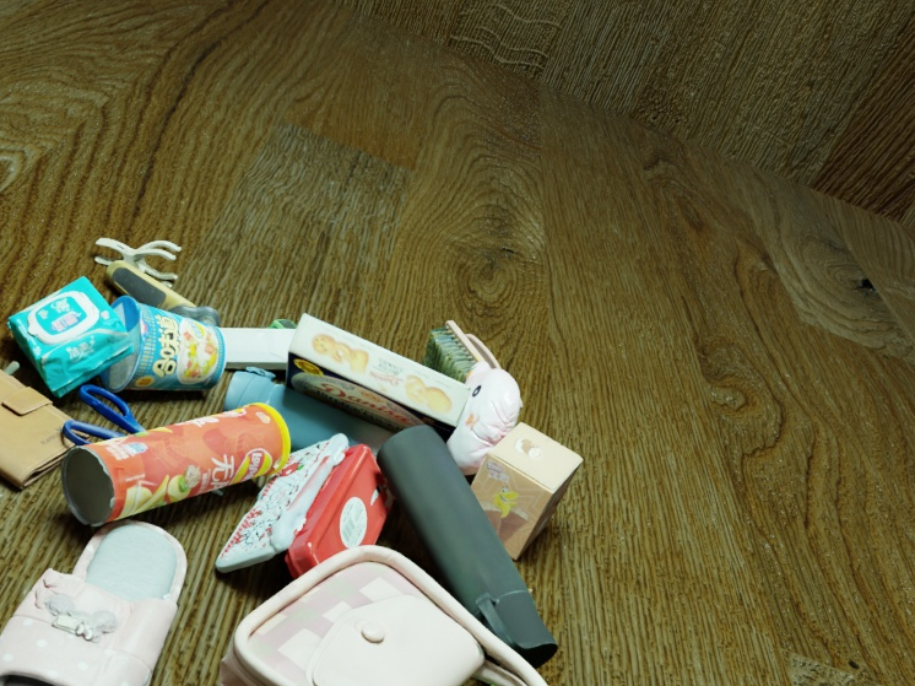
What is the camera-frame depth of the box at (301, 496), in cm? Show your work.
Opposite edges: (214, 564), (388, 492)
True span across the view ≈ 17.5 cm
Apparent span = √((388 - 214)² + (564 - 492)²) = 188 px
Focal length ≈ 1130 px
Distance = focal length · true span / apparent span = 1130 · 17.5 / 188 = 105.2 cm
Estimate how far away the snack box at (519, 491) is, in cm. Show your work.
Opposite edges: (573, 451), (510, 557)
True span across the view ≈ 12.7 cm
Apparent span = √((573 - 510)² + (557 - 451)²) = 123 px
Distance = focal length · true span / apparent span = 1130 · 12.7 / 123 = 116.7 cm
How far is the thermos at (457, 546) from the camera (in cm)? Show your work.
Opposite edges: (401, 430), (537, 668)
True span across the view ≈ 24.6 cm
Apparent span = √((537 - 401)² + (668 - 430)²) = 274 px
Distance = focal length · true span / apparent span = 1130 · 24.6 / 274 = 101.5 cm
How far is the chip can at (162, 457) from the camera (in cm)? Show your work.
Opposite edges: (62, 492), (290, 435)
True span across the view ≈ 21.1 cm
Apparent span = √((290 - 62)² + (492 - 435)²) = 235 px
Distance = focal length · true span / apparent span = 1130 · 21.1 / 235 = 101.5 cm
